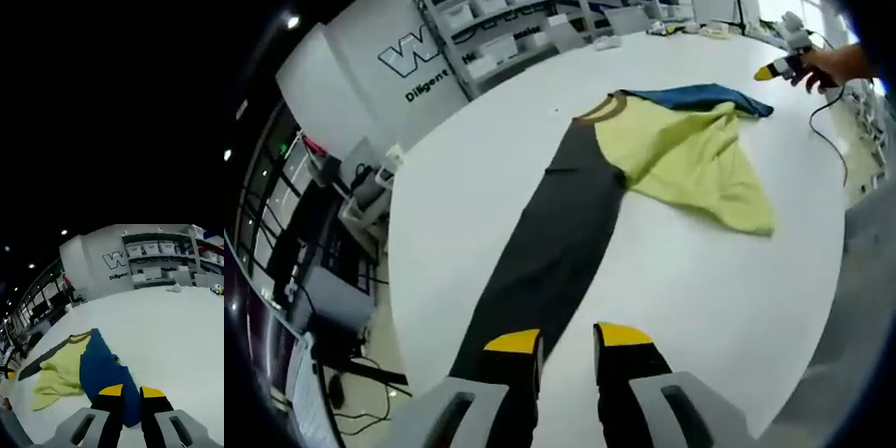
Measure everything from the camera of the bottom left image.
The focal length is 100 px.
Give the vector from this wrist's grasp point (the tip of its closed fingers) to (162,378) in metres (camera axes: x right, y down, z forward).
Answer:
(0.062, 0.024, 0.044)

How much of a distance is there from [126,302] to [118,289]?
6.772 feet

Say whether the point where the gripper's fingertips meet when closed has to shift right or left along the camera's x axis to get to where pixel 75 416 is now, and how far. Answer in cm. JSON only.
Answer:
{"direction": "left", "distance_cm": 6.4}

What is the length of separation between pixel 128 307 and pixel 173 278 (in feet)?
5.758

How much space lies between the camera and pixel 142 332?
30.3cm

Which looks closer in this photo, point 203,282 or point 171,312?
point 171,312

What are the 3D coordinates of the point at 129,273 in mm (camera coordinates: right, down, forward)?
(349, -1573, 2086)

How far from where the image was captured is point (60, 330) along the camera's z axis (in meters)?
0.597

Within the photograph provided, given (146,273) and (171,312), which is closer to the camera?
(171,312)

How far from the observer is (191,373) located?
5.59 inches

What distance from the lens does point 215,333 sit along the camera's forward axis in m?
0.181

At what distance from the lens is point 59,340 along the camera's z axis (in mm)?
483

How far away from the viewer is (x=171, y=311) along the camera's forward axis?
0.357 meters

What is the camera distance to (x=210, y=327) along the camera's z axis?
20.6 cm

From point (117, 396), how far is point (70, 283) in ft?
9.360

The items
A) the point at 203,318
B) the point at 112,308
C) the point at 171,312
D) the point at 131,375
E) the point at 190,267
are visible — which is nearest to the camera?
the point at 131,375

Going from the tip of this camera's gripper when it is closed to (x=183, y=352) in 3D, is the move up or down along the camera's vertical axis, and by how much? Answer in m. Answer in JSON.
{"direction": "up", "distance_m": 0.022}

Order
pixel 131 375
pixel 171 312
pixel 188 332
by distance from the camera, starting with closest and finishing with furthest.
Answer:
pixel 131 375, pixel 188 332, pixel 171 312

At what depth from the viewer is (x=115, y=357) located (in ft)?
0.734

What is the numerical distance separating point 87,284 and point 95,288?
24.3 centimetres

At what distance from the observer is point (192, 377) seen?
0.133 meters

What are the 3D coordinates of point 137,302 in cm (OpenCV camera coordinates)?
(14.7, -20.6, 55.7)

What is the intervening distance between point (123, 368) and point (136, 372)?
3.1 cm

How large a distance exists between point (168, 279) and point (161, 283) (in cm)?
46.3

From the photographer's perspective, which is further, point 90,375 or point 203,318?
point 203,318

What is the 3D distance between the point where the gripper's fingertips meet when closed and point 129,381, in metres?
0.056

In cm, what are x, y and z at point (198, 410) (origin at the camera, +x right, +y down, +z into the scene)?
(13.7, 12.8, 7.9)
